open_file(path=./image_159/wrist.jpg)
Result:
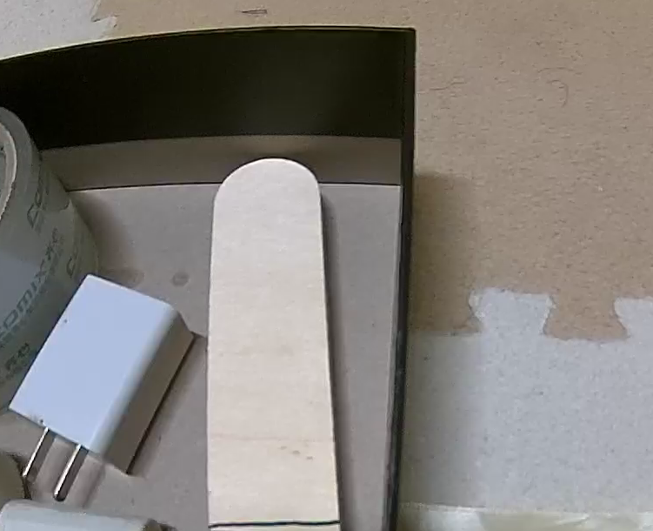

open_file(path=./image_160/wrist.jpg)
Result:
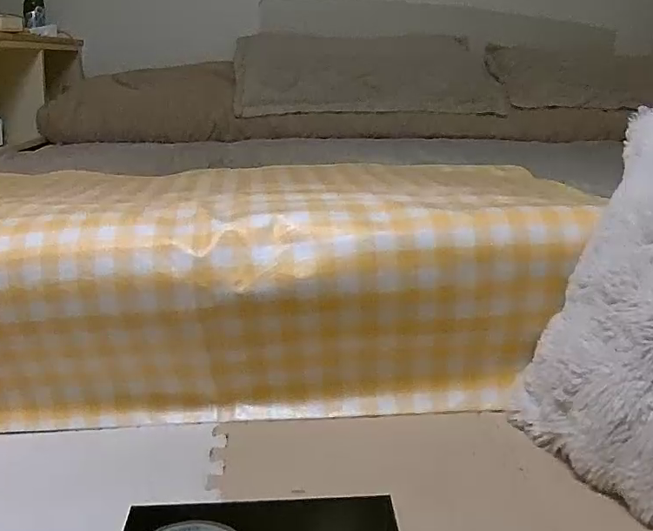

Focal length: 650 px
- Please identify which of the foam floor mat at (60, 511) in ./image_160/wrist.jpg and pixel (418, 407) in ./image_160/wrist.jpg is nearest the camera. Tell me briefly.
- Should be the foam floor mat at (60, 511) in ./image_160/wrist.jpg.
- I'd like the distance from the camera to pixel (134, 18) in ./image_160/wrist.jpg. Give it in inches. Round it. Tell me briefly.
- I'd estimate 75 inches.
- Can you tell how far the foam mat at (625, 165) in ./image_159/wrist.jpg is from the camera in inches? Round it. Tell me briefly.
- Roughly 9 inches.
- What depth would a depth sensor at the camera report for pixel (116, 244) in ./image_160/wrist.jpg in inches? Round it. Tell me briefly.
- Depth: 24 inches.
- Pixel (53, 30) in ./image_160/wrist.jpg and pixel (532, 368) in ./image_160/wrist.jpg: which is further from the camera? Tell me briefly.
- My answer is pixel (53, 30) in ./image_160/wrist.jpg.
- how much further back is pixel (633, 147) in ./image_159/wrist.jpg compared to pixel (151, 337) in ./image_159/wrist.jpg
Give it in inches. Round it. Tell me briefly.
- My estimate is 2 inches.
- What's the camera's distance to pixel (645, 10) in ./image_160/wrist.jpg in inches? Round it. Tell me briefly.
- It's 78 inches away.
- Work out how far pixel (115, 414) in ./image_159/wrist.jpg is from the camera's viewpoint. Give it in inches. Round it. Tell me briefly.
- I'd estimate 6 inches.
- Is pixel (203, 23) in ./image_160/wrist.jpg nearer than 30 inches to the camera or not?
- no
